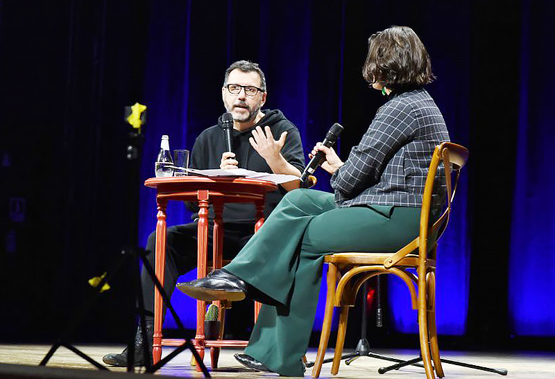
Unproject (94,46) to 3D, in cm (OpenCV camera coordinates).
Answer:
(-106, -83, 852)

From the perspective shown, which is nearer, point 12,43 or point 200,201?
point 200,201

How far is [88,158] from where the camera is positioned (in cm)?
848

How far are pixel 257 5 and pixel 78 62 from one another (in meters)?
1.10

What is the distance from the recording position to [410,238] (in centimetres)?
412

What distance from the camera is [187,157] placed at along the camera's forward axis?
16.1 feet

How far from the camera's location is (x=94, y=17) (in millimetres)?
8555

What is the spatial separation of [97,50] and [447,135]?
448 centimetres

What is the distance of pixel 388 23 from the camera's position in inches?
324

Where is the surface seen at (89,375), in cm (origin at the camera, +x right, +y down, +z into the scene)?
(-29, 29, 229)

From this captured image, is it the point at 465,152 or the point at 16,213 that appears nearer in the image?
the point at 465,152

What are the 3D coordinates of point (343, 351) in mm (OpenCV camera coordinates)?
(322, 789, 7152)

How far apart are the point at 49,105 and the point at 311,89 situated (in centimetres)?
157

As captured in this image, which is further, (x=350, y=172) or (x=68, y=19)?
(x=68, y=19)

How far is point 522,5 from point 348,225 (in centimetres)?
432

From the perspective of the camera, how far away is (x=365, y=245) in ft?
13.5

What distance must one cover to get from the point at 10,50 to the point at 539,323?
338 centimetres

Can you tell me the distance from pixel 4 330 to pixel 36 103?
4.48ft

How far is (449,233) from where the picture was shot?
817cm

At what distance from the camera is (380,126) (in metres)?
4.18

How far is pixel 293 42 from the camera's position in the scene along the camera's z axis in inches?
322

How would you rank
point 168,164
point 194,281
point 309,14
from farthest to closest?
point 309,14
point 168,164
point 194,281

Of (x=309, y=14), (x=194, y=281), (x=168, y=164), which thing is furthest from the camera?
(x=309, y=14)
